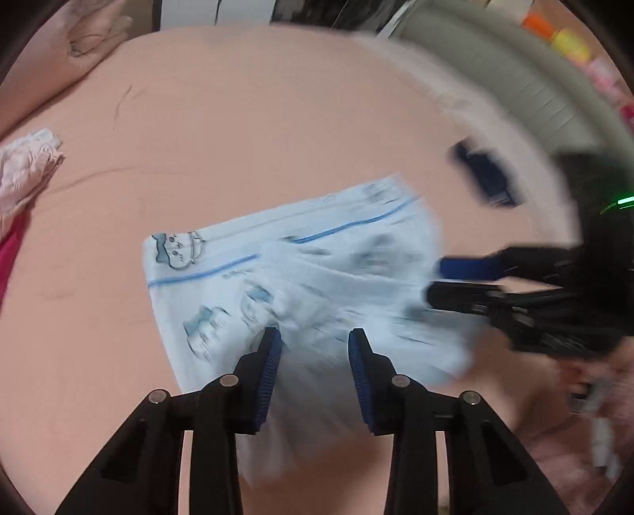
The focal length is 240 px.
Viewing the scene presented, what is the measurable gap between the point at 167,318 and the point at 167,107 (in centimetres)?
35.1

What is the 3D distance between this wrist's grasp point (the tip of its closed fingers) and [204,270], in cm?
11.7

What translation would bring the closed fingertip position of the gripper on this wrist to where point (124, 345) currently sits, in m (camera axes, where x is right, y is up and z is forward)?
(-0.154, -0.028, 0.013)

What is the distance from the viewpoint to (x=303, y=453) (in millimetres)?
156

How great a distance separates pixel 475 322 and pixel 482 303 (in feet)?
0.271

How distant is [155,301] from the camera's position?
16.8 centimetres

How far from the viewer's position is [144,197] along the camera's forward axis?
20.5 cm

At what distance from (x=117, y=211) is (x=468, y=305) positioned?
0.357 m

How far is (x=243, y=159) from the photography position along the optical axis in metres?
0.263

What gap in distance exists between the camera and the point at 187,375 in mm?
154

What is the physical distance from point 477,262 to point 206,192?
29.2 cm

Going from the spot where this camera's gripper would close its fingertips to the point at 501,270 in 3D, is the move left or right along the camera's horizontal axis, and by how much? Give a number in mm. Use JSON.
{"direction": "right", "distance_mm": 189}

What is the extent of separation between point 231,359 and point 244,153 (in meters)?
0.235

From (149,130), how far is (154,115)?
0.048 metres

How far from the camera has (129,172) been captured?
212 millimetres

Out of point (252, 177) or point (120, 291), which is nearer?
point (120, 291)

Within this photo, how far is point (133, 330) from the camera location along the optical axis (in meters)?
0.152

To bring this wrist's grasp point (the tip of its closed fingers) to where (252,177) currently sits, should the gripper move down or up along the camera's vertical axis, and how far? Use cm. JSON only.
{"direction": "up", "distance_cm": 13.5}

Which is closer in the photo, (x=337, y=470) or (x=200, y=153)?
(x=337, y=470)

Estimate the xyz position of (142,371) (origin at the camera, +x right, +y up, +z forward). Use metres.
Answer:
(-0.135, -0.081, 0.141)

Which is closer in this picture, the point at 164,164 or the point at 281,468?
the point at 281,468

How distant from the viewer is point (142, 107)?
0.271m

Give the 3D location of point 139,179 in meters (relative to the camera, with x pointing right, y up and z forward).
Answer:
(-0.202, 0.101, 0.212)

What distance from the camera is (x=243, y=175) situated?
0.252 metres

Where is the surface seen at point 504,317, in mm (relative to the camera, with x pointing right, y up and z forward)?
(160, -43, 159)
